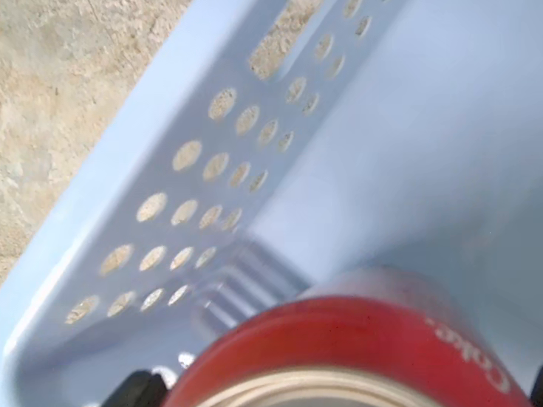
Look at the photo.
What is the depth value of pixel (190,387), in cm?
About 7.4 cm from the camera.
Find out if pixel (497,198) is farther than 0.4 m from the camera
nope
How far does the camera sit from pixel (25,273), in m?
It's roughly 0.120 m from the lens.
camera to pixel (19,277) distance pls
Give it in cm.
It's about 12.0 cm away.
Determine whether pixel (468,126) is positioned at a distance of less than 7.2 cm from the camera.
nope
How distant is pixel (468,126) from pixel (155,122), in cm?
That's roughly 11.1 cm.
